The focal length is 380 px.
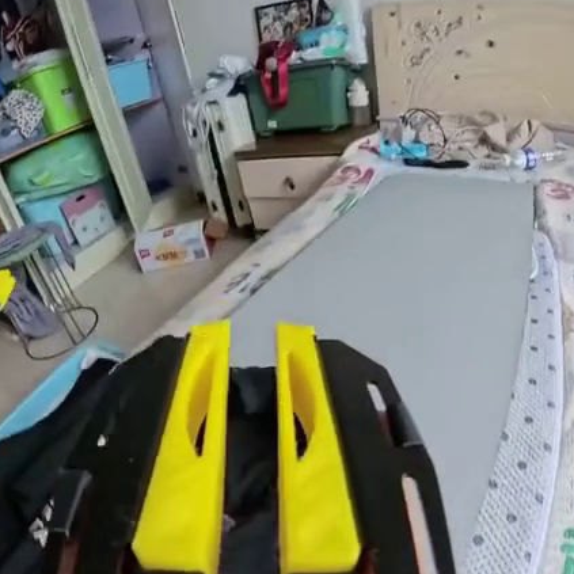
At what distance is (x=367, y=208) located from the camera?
1.03 m

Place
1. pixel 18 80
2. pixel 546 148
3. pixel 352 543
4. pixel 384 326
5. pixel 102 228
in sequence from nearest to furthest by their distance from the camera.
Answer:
pixel 352 543 < pixel 384 326 < pixel 546 148 < pixel 18 80 < pixel 102 228

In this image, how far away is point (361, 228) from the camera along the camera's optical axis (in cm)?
93.0

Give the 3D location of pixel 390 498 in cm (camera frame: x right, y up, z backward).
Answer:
(2.0, -3.9, -6.5)

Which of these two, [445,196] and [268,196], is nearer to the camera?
[445,196]

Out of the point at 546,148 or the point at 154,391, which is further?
the point at 546,148

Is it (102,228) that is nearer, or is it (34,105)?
(34,105)

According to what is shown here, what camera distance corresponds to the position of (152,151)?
2.61m

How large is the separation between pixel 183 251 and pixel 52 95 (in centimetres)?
118.4

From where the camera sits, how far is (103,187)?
222.8 centimetres

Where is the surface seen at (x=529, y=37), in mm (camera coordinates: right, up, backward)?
(1102, 1142, -1352)

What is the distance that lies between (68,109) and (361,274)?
2.04 m

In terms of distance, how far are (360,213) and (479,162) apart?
1.946ft

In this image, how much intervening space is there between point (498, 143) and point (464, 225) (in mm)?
614

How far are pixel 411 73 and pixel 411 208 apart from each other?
1099 millimetres

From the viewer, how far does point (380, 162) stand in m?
1.38

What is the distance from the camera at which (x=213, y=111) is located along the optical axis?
1.76 meters

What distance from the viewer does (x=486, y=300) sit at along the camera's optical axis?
2.025 feet

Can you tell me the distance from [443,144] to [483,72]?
616mm

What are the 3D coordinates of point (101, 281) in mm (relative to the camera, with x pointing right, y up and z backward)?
(-1071, 51, -2058)

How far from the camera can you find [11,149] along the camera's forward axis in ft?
5.40

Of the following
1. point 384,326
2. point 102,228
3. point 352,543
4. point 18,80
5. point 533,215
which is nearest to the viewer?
point 352,543

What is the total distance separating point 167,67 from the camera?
2.25 meters
